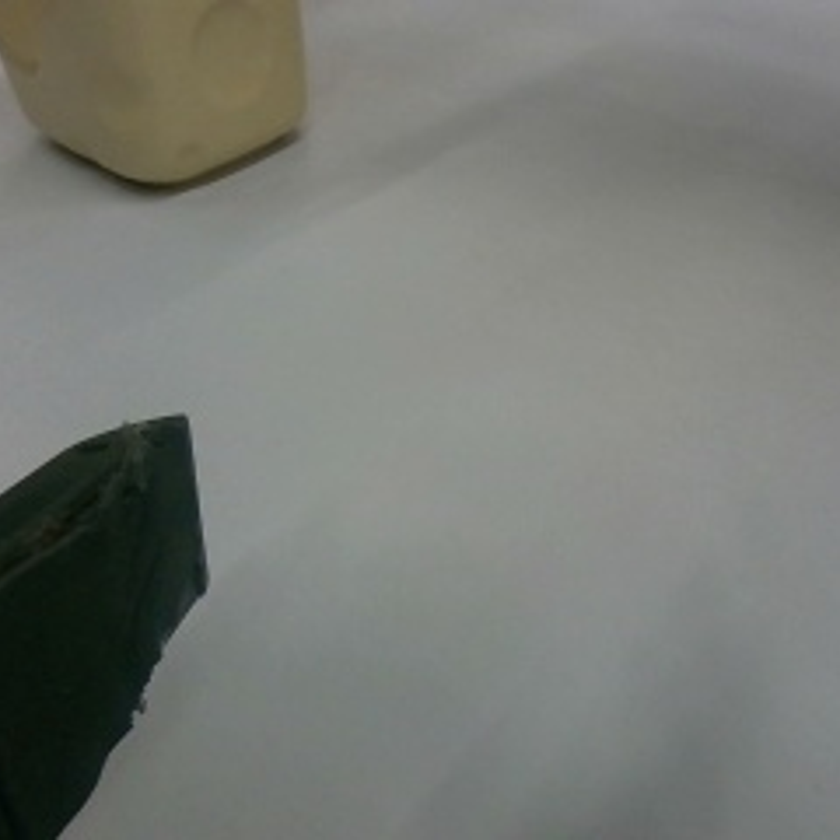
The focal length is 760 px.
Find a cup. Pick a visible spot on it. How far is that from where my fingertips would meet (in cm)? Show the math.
Where the fingertips would meet: pixel (569, 471), depth ≈ 11.4 cm
Cup: pixel (155, 82), depth ≈ 23.4 cm
Forward = object depth − fingertip depth = 23.4 − 11.4 = 12.0 cm
Right of the fingertips ≈ -11.8 cm
Down from the fingertips ≈ -11.2 cm
Straight-line distance = √(forward² + right² + down²) = √(12.0² + (-11.8)² + (-11.2)²) = 20.2 cm
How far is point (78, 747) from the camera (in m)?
0.066
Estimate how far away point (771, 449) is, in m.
0.204
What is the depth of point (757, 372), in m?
0.225
